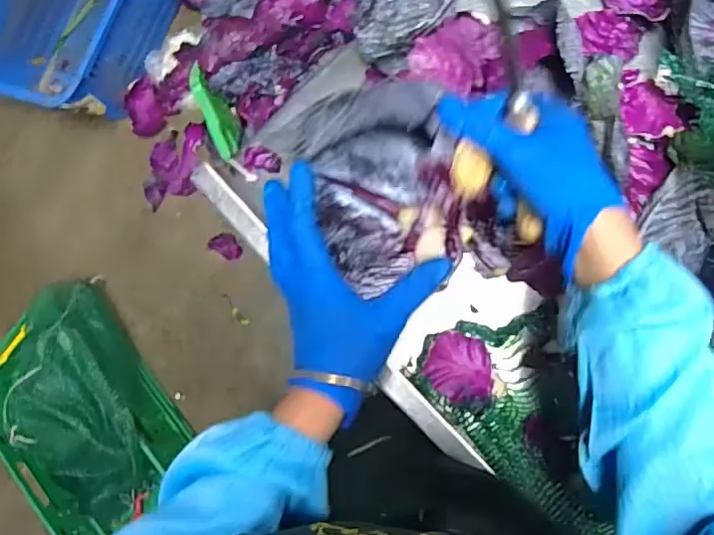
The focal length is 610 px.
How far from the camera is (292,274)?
0.420 metres

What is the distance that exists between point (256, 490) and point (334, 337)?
0.112m

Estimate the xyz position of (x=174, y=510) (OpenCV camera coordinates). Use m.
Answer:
(-0.123, 0.157, 0.369)

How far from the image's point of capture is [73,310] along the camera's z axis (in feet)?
4.059

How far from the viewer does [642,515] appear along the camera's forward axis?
0.984 ft

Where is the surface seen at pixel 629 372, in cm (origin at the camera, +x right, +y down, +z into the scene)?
(15.2, 5.7, 31.5)

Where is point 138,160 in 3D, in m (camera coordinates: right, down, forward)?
(-0.538, -0.271, 1.428)

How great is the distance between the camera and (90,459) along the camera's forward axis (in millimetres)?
1263

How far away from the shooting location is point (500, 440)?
50.6 centimetres

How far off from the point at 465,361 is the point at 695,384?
0.802ft

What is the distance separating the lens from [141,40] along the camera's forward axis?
1.335m

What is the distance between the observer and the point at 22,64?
135.0cm

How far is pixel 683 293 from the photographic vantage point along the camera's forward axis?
0.312 m

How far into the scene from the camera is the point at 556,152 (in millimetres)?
349

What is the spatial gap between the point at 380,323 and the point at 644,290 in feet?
0.563
